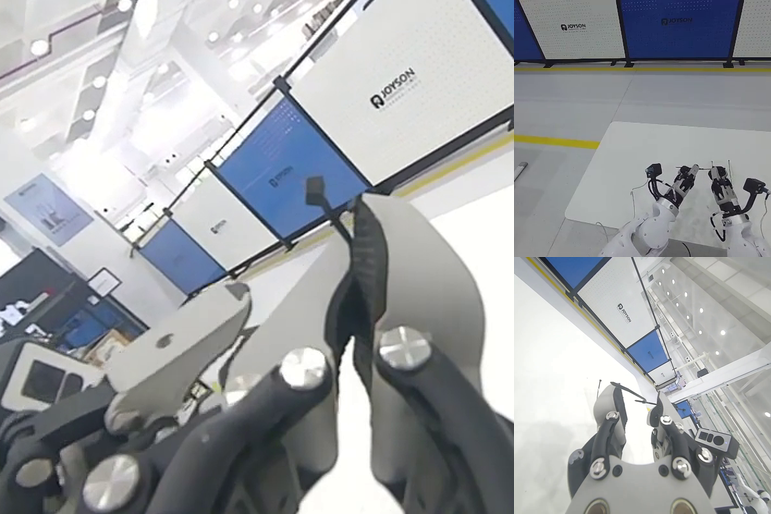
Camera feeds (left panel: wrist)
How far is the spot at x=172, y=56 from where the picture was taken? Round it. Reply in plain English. The spot at x=172, y=56 is at a depth of 6.3 meters.
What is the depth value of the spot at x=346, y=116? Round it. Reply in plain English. The spot at x=346, y=116 is at a depth of 2.8 meters.
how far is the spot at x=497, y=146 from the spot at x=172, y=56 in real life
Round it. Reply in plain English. The distance separating the spot at x=172, y=56 and the spot at x=497, y=146 is roughly 4.9 meters.
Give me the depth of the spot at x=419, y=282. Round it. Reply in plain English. The camera depth at the spot at x=419, y=282 is 0.1 meters.
